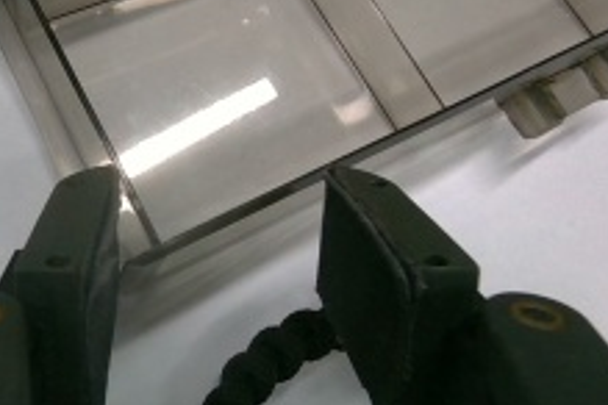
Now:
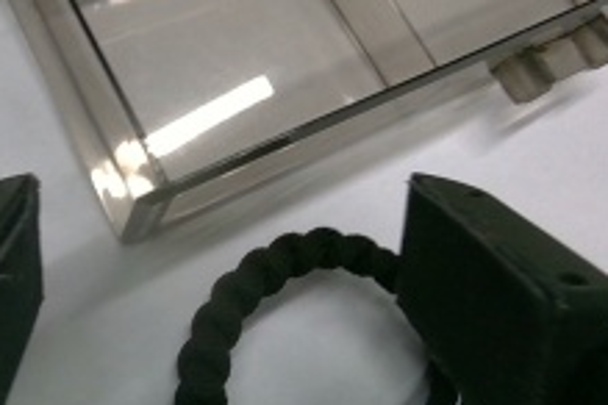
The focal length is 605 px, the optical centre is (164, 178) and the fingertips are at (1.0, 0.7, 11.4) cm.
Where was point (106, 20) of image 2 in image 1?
[94, 57]
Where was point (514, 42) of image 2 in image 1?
[523, 79]
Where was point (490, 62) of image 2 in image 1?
[497, 97]
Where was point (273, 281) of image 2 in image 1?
[286, 367]
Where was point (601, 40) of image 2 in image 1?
out of view
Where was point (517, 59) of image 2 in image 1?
[526, 93]
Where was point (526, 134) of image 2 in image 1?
[536, 166]
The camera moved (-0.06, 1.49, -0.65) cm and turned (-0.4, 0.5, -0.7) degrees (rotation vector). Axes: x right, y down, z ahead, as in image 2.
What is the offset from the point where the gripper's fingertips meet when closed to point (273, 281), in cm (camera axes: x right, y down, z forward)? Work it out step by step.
Same point in image 1: (286, 367)
Lens distortion: small
Corrected for the turn = (286, 367) rotated by (0.4, -0.5, 0.7) degrees = (278, 363)
Disparity in y = 363 - 281 = 82 px
Pixels from centre = 363 - 178 = 185 px
Depth = (focal length * move down - pixels from centre * move ahead) / disparity = (605 * 1.49 - 185 * (-0.65)) / 82 = (901.45 - (-120.25)) / 82 = 1021.7 / 82 = 12.5 cm
Right of the camera = (x - centre x) * depth / focal length = (273 - 164) * 12.5 / 605 = 2.3 cm
Down from the camera = (y - centre y) * depth / focal length = (281 - 178) * 12.5 / 605 = 2.1 cm
Offset = (right, down, depth) - fingertips = (2.3, 2.1, 12.5) - (1.0, 0.7, 11.4) = (1.3, 1.4, 1.1) cm
Between the fingers? maybe
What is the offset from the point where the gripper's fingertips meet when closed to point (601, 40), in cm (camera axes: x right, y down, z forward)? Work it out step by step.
Same point in image 1: out of view, so can't triangulate
Depth by eye ≈ 14.6 cm
Right of the camera ≈ 10.7 cm
Down from the camera ≈ -3.4 cm
Offset = (right, down, depth) - fingertips = (10.7, -3.4, 14.6) - (1.0, 0.7, 11.4) = (9.7, -4.1, 3.2) cm
Between the fingers? no
